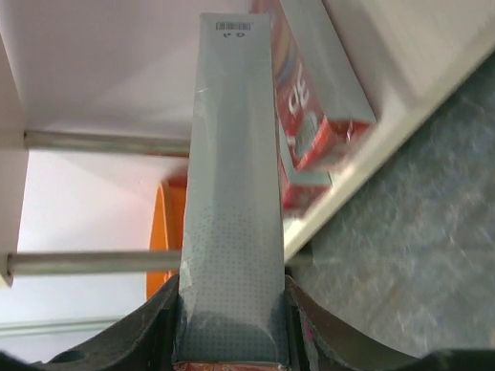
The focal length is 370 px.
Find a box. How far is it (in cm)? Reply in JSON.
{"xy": [231, 334], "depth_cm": 11.3}
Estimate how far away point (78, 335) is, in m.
1.012
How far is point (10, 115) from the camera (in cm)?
36.9
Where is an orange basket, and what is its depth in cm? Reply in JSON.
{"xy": [167, 225], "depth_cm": 47.8}
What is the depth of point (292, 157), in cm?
28.3
